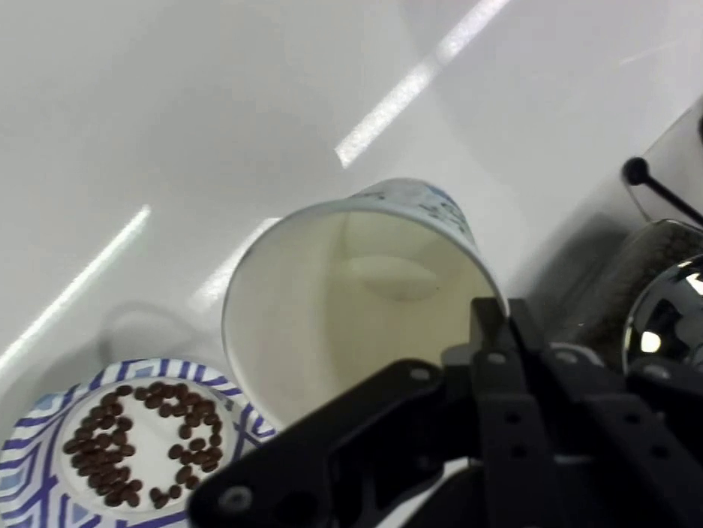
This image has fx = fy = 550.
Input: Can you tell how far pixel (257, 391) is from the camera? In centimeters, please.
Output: Relative to the camera, pixel (257, 391) sits at a depth of 18 cm.
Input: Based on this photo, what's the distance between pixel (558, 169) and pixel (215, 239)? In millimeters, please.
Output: The direct distance between pixel (558, 169) and pixel (215, 239) works out to 243 mm.
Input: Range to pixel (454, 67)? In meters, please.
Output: Pixel (454, 67) has a depth from the camera of 0.35 m.
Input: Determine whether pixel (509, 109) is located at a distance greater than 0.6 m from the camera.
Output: No
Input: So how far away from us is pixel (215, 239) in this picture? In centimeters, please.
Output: Looking through the camera, pixel (215, 239) is about 34 cm away.
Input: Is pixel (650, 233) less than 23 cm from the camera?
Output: No
